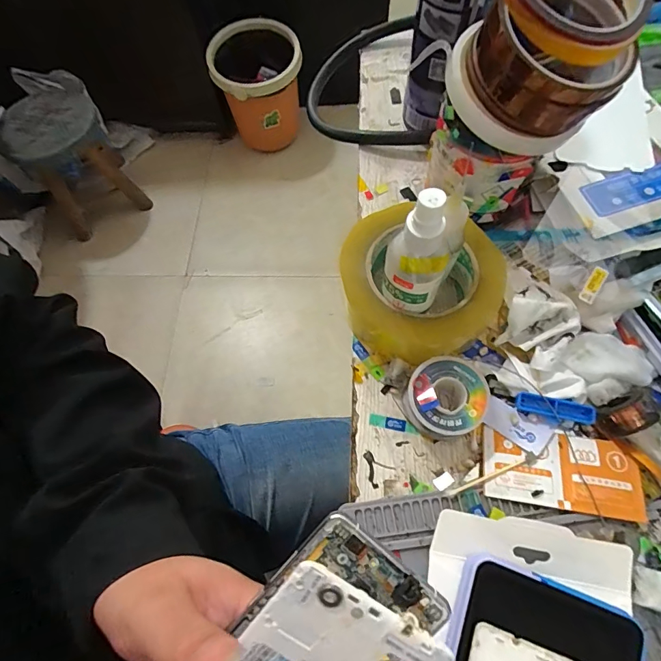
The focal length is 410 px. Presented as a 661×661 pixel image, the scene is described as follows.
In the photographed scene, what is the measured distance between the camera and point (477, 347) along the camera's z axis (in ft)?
1.068

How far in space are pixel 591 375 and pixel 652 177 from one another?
0.166m

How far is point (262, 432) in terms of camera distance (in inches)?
20.86

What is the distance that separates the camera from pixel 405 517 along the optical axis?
10.78 inches

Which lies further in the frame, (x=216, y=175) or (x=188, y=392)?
(x=216, y=175)

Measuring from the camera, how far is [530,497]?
0.890 feet

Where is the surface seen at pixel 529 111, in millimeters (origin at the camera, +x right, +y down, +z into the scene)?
(127, -139, 259)

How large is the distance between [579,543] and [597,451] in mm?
66

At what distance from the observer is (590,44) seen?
23.5 cm

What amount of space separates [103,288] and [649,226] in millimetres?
1297

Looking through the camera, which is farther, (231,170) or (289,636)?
(231,170)

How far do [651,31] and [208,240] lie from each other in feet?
3.747

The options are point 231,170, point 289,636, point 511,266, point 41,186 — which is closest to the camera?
point 289,636

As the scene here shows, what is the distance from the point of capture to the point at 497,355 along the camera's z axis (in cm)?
32.3

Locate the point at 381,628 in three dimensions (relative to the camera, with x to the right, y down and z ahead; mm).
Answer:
(19, 109, 148)

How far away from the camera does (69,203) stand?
129.2 cm

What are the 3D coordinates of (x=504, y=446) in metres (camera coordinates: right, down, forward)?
(0.123, 0.082, 0.288)

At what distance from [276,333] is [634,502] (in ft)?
3.141

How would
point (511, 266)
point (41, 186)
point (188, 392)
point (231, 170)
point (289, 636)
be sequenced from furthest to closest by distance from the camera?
point (231, 170) → point (41, 186) → point (188, 392) → point (511, 266) → point (289, 636)

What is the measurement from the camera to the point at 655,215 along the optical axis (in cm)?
30.6

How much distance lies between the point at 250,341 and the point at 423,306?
90.9 centimetres

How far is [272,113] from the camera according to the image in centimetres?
131.5
